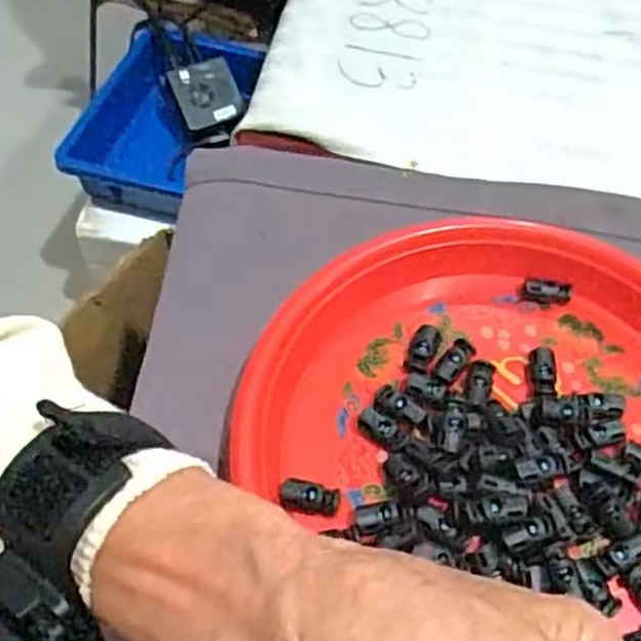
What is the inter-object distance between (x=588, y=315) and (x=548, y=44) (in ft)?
0.800

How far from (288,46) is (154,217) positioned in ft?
1.263

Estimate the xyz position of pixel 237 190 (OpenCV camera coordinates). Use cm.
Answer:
(-5.0, -8.0, 47.8)

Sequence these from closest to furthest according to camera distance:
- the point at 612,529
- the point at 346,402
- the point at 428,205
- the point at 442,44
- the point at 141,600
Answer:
the point at 141,600 → the point at 612,529 → the point at 346,402 → the point at 428,205 → the point at 442,44

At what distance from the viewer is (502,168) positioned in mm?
480

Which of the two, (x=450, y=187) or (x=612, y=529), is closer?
(x=612, y=529)

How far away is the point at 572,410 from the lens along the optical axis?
37.6cm

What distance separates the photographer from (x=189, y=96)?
0.925 meters

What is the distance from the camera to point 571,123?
0.511 meters

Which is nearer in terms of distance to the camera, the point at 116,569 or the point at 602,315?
the point at 116,569

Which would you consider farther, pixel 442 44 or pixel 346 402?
pixel 442 44

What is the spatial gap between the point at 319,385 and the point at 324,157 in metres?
0.166

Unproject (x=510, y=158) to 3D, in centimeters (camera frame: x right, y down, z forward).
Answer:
(12.2, -10.4, 48.8)

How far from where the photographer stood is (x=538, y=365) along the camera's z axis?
0.398 metres

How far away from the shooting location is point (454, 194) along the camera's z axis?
471 mm

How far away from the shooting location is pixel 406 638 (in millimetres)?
159

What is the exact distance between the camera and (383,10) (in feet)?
1.907

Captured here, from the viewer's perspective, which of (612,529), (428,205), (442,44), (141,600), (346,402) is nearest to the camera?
(141,600)

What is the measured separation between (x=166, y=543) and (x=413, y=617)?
0.250ft

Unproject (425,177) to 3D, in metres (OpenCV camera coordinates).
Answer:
(0.067, -0.090, 0.482)

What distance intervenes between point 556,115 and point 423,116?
0.305ft

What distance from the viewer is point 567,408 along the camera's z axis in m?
0.375

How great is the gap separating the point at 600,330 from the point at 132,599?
0.298 m
